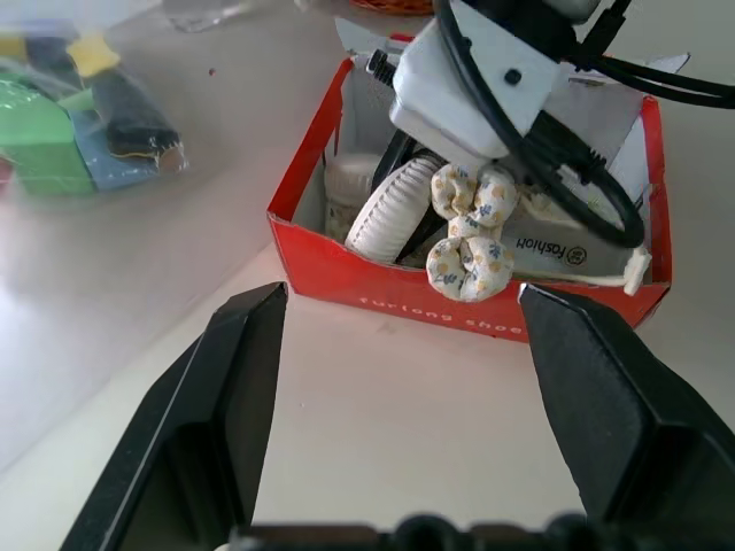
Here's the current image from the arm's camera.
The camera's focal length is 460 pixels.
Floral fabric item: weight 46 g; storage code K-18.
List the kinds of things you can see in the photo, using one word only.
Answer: Clutter
Does the camera see the point at (391, 214) from a shorter distance than point (122, 169)? True or false?
Answer: true
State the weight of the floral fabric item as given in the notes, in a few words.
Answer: 46 g
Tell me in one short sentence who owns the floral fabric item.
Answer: I can't tell from the photo who owns it.
What's the depth to point (628, 406), in cm?
Answer: 6.3 cm
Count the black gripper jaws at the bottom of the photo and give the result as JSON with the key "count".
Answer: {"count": 2}
Work out how far the flowery cloth bow at (471, 230) is from the camera's viewpoint. [cm]
Answer: 19.5 cm
